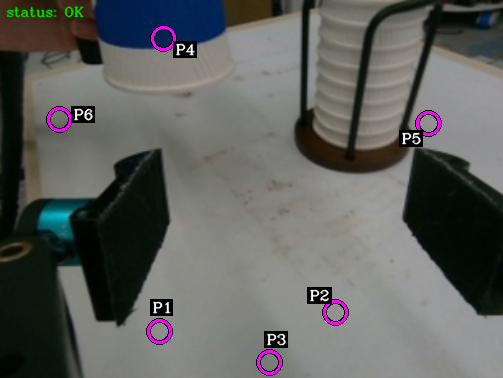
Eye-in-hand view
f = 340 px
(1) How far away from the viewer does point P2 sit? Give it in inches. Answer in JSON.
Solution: {"estimate_in": 7.7}
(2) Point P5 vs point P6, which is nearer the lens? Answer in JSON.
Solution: {"estimate": "point P5"}
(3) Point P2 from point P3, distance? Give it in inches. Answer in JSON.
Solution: {"estimate_in": 1.9}
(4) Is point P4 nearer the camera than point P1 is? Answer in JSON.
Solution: {"estimate": true}
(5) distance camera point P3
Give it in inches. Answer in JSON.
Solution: {"estimate_in": 7.0}
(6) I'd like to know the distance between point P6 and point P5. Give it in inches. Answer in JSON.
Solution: {"estimate_in": 15.8}
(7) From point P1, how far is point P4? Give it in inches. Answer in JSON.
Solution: {"estimate_in": 6.2}
